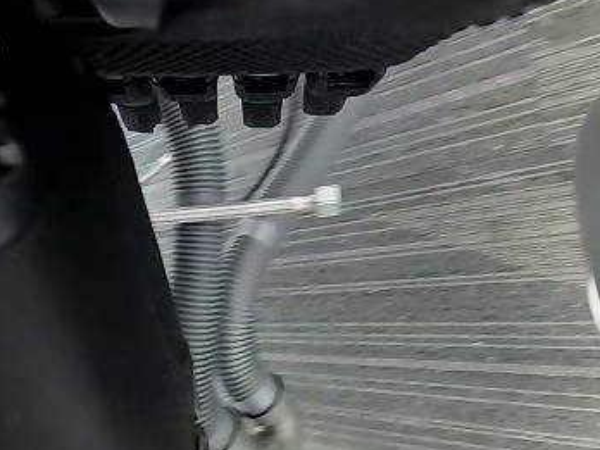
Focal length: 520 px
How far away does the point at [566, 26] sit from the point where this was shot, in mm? Approximately 547 mm.
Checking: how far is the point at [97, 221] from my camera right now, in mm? Approximately 52 mm.
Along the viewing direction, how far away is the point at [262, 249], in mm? Approximately 415 mm.
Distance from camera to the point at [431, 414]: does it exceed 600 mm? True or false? True.
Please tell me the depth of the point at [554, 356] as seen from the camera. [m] Approximately 0.628 m.
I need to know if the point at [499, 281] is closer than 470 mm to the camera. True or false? False.
